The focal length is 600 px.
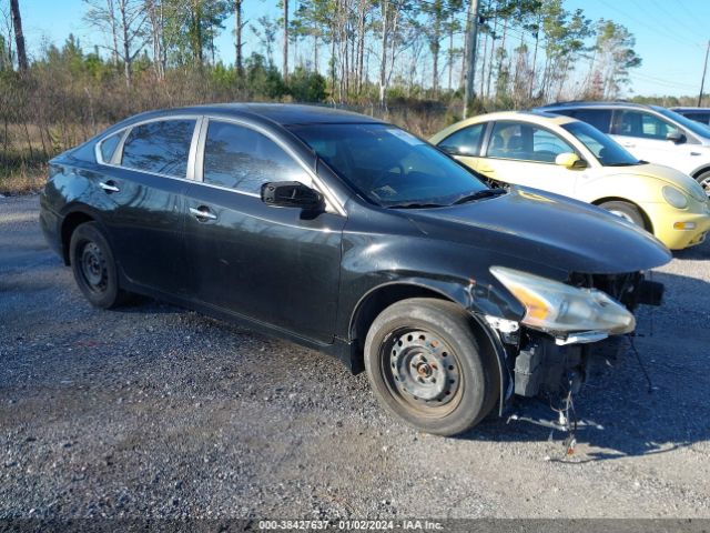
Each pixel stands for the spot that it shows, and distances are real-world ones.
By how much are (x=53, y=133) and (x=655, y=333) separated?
1379cm

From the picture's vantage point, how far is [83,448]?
3.05 metres

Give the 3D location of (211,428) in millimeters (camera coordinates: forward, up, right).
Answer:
(3266, -880, -783)

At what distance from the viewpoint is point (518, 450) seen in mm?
3125

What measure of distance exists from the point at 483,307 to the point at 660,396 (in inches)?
61.0

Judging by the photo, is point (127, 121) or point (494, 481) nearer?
point (494, 481)

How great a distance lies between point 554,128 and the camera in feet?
23.8

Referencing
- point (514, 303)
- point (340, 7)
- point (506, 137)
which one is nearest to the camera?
point (514, 303)

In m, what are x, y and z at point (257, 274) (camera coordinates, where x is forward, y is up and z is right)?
(3.74, -0.05, -0.61)

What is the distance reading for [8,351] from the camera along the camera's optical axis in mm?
4160

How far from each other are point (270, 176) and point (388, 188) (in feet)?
2.45

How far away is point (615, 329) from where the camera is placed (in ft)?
9.40

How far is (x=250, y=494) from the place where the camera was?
2.72 metres

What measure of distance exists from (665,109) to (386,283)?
342 inches

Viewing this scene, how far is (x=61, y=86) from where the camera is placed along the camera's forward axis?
1678 centimetres

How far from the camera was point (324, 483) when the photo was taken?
9.24ft

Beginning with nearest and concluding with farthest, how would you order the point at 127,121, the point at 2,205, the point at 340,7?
the point at 127,121, the point at 2,205, the point at 340,7

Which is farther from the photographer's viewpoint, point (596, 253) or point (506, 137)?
point (506, 137)

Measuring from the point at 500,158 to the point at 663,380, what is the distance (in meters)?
4.33

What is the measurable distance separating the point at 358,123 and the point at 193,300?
1711 mm

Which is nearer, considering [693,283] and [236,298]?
[236,298]

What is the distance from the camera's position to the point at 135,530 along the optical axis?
247 cm

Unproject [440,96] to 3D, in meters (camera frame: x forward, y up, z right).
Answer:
(44.69, 12.70, 6.41)
